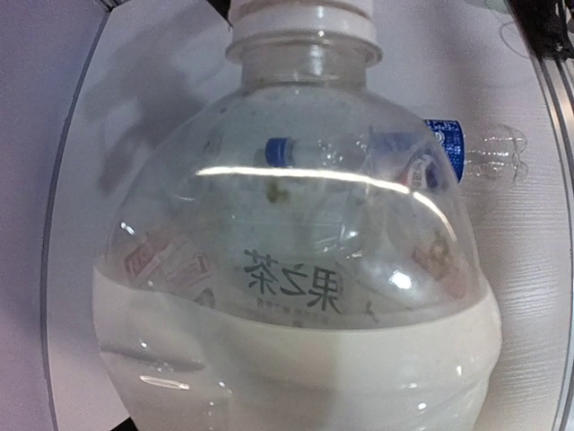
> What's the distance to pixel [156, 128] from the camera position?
36.5 centimetres
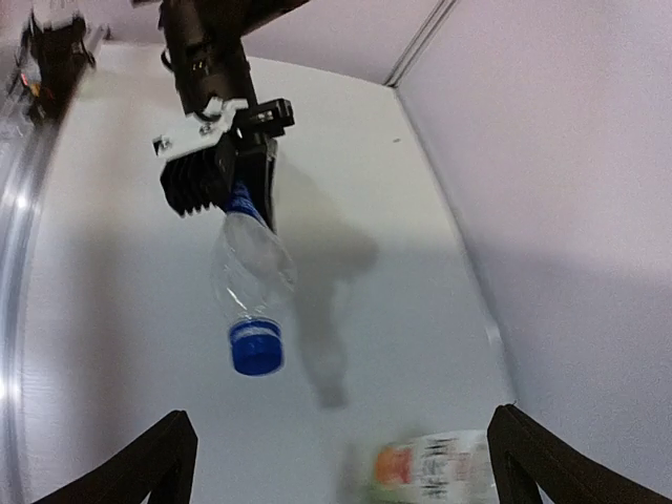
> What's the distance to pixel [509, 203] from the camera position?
61.1 centimetres
